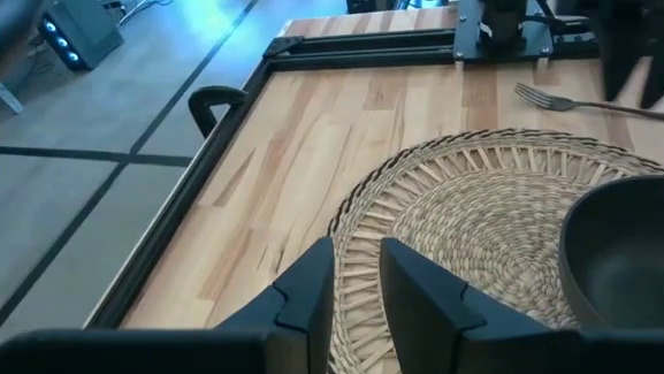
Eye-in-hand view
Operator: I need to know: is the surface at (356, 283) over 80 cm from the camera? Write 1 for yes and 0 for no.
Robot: 0
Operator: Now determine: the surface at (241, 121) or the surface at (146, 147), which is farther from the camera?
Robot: the surface at (146, 147)
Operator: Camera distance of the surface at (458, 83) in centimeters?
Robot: 52.5 cm
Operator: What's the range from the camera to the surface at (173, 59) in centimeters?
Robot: 284.5 cm
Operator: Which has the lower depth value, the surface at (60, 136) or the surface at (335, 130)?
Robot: the surface at (335, 130)
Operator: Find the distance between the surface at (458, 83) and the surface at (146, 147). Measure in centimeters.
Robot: 201.3 cm
